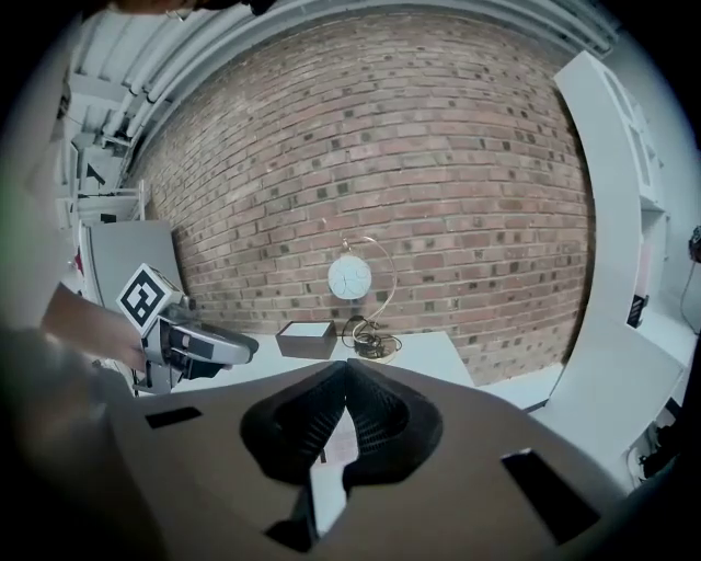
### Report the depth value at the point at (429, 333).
59.4 cm

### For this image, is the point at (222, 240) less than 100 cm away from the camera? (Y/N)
Y

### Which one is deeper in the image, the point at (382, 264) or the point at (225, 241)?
the point at (225, 241)

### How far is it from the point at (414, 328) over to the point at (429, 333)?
6.6 cm

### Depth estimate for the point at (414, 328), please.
61.3 cm

